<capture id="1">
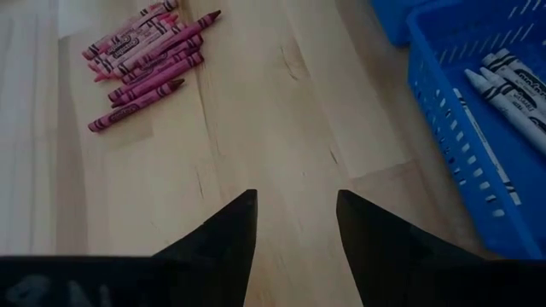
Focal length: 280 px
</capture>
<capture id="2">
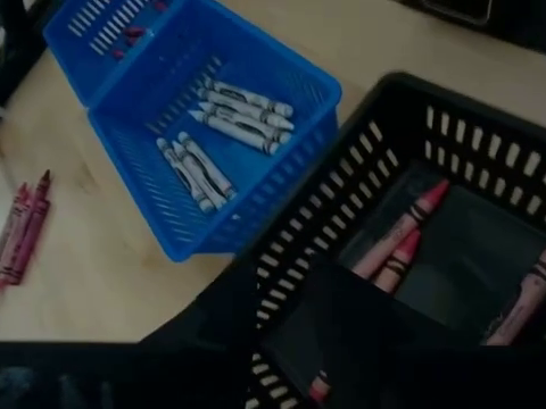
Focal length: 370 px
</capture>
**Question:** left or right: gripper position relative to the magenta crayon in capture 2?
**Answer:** Left

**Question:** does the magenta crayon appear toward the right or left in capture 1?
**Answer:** Left

